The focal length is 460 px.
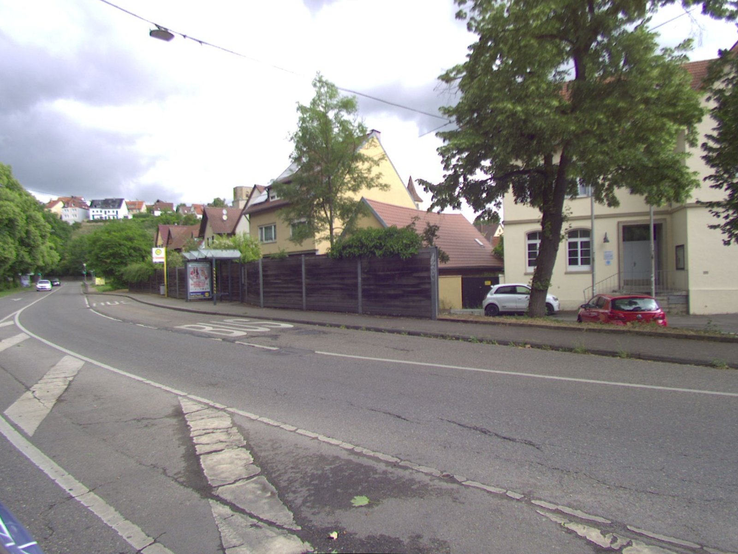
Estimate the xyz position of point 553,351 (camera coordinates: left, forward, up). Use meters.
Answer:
(-3.45, 8.74, -1.35)

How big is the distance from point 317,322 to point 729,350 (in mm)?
9693

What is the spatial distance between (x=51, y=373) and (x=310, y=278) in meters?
10.4

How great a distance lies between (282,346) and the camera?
10.4 m

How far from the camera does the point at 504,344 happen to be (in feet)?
31.7

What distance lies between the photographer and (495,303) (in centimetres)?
2282

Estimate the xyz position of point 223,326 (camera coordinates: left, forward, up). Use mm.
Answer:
(4767, 14838, -1549)

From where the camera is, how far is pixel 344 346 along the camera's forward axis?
395 inches

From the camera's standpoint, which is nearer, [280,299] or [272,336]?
[272,336]

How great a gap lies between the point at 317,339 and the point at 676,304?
17178mm

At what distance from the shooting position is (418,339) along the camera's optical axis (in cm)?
1068

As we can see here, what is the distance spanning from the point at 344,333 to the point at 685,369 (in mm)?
7486

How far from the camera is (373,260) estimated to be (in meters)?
14.9

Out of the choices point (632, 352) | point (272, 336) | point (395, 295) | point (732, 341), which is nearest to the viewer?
point (632, 352)

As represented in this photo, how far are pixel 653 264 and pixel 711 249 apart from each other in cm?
374

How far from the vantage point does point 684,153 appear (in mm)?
12590

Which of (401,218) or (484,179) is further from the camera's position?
(401,218)

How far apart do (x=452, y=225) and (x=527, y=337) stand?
1079 inches

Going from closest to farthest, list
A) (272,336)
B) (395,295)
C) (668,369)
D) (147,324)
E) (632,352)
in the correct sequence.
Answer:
1. (668,369)
2. (632,352)
3. (272,336)
4. (395,295)
5. (147,324)

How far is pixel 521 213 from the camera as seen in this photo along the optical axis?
2480 centimetres

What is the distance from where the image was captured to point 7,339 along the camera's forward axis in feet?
39.9

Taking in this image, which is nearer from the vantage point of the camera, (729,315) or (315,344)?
(315,344)

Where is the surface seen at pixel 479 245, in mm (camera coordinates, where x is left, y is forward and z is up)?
(-8677, 36660, 2420)
